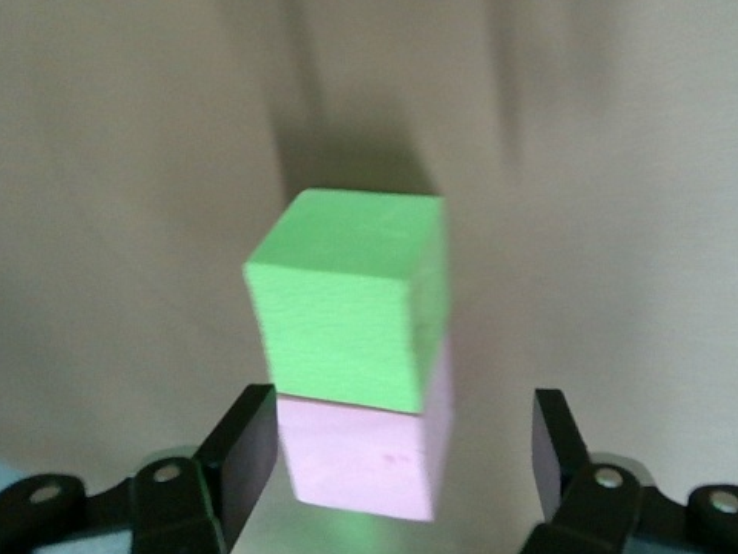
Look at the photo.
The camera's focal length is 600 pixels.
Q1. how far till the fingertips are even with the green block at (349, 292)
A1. 37 mm

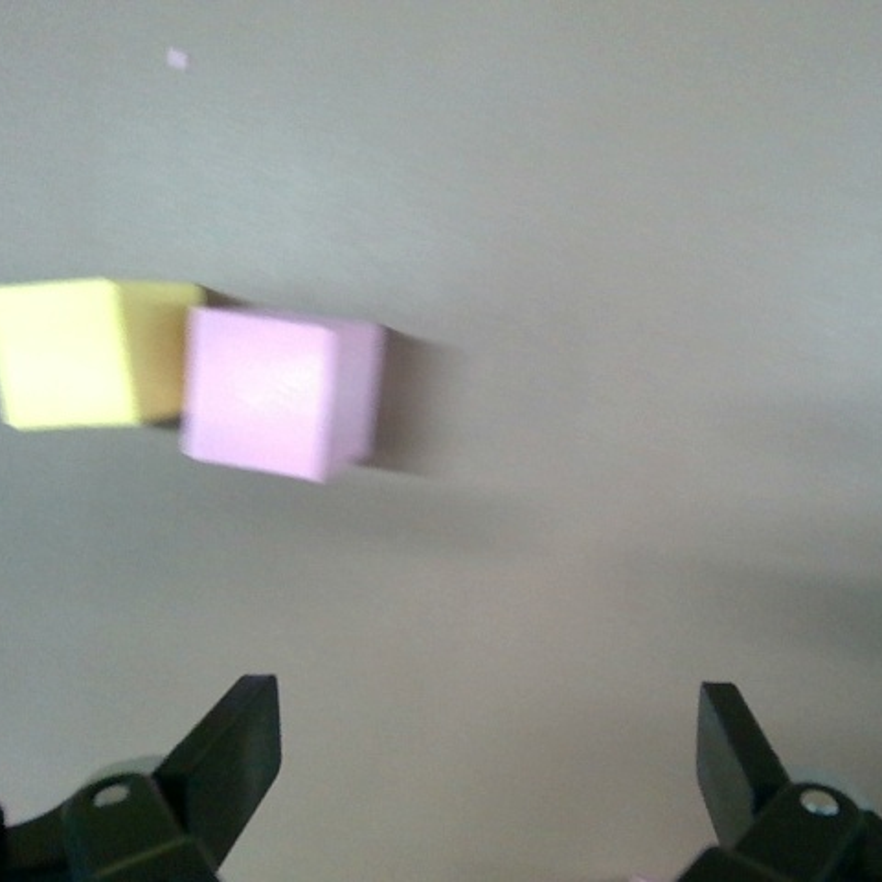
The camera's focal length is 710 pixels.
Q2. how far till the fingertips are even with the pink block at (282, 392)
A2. 133 mm

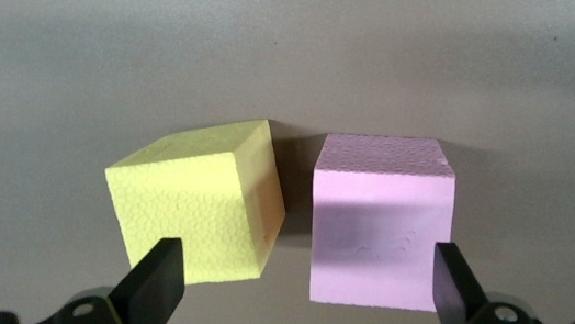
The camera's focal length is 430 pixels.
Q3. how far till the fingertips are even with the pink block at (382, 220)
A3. 19 mm

